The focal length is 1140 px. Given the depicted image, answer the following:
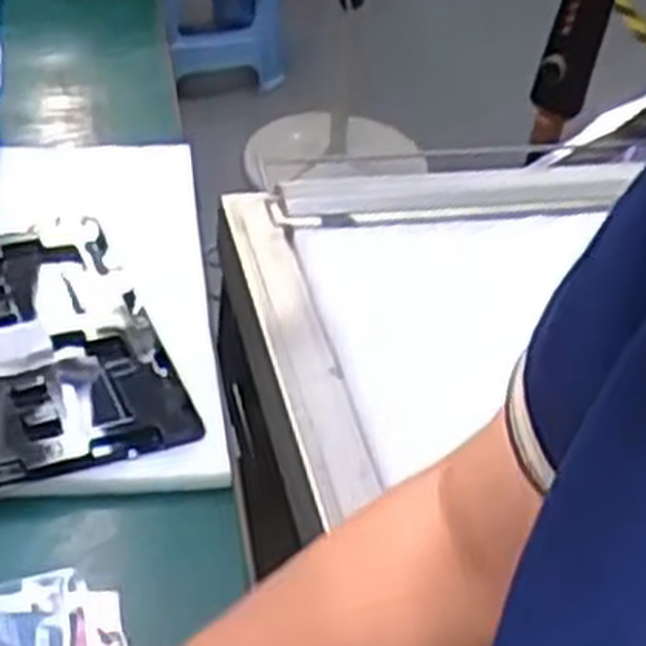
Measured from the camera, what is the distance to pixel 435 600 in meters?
0.45

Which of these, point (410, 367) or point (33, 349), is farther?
point (410, 367)

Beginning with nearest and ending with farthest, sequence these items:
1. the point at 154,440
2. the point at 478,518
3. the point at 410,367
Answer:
the point at 478,518 → the point at 154,440 → the point at 410,367

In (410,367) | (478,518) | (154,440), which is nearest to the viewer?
(478,518)

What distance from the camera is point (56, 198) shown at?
3.824ft

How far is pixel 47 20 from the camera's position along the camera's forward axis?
1.32 metres

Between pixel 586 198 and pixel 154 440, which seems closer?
pixel 154 440

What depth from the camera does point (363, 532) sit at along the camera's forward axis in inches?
18.62

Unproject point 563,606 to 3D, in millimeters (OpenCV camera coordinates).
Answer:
(62, 74, 304)

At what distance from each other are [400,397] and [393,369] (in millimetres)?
27

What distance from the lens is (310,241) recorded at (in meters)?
1.09

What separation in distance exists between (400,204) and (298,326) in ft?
0.51

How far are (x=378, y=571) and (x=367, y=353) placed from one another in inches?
25.07

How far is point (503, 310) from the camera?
1.12 metres

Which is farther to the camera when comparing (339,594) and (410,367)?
(410,367)

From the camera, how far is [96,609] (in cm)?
71.5

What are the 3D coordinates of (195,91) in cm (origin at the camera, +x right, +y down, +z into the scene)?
(-29.1, -51.8, 258.2)

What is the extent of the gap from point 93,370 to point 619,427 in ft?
1.99

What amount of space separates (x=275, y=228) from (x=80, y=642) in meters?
0.50

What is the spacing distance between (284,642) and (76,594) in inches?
12.17

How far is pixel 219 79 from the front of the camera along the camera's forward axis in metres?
2.59

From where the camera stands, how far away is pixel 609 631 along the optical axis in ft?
0.94

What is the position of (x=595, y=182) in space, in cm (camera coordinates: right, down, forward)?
(26.0, -13.4, 114.7)
